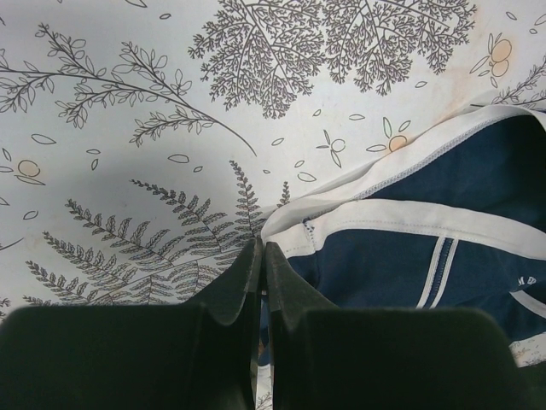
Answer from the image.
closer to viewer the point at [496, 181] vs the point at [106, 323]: The point at [106, 323]
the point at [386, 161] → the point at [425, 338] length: 144 mm
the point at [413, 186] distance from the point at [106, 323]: 169 mm
